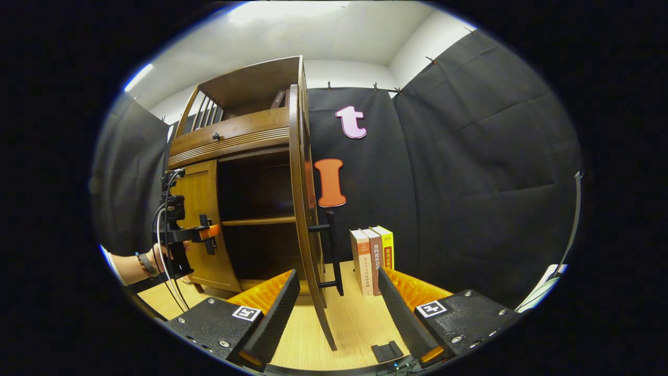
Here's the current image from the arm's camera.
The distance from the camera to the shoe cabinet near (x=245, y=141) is 45.4 centimeters.
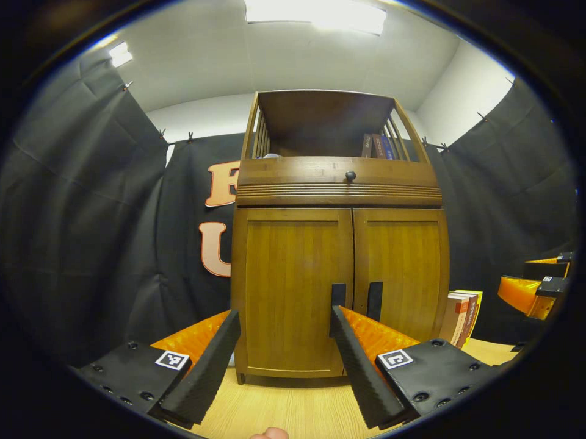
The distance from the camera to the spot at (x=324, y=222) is 43.8 centimeters.
